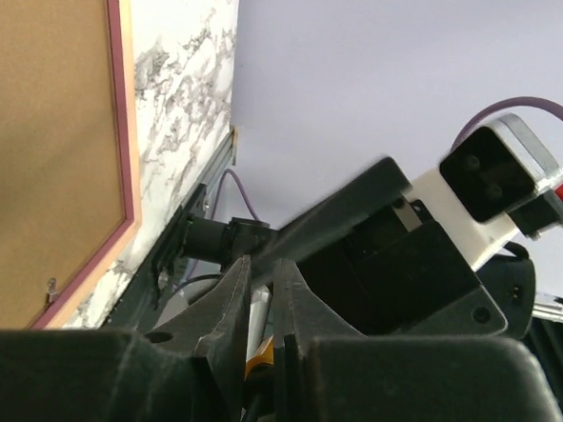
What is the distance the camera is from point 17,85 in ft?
0.599

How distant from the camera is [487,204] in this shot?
19.2 centimetres

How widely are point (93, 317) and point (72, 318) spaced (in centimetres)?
3.7

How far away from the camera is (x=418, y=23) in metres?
0.614

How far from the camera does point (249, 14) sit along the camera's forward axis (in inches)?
25.11

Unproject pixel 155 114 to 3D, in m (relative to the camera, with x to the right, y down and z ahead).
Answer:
(-0.128, -0.098, 0.381)

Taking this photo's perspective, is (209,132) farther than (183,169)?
Yes

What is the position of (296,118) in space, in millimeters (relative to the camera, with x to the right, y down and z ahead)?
(30, -182, 742)

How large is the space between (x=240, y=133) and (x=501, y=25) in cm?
49.2

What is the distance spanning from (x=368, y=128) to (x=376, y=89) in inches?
3.03

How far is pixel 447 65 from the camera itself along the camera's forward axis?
0.642 meters

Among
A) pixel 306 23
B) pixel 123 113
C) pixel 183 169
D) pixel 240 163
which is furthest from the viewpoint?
pixel 240 163

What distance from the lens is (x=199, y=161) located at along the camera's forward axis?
0.581 metres

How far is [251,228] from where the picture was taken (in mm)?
523

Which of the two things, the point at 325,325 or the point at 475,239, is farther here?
the point at 475,239

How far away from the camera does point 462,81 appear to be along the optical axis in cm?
65.2

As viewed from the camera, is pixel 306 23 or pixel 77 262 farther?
pixel 306 23

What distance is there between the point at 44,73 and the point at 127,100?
3.03 inches

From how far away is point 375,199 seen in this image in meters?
0.187

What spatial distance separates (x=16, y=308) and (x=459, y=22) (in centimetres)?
69.0

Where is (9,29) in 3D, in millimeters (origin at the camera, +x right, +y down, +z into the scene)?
(-125, -83, 172)

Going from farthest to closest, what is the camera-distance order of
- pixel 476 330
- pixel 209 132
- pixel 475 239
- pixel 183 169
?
1. pixel 209 132
2. pixel 183 169
3. pixel 475 239
4. pixel 476 330

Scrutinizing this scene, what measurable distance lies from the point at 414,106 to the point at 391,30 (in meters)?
0.141
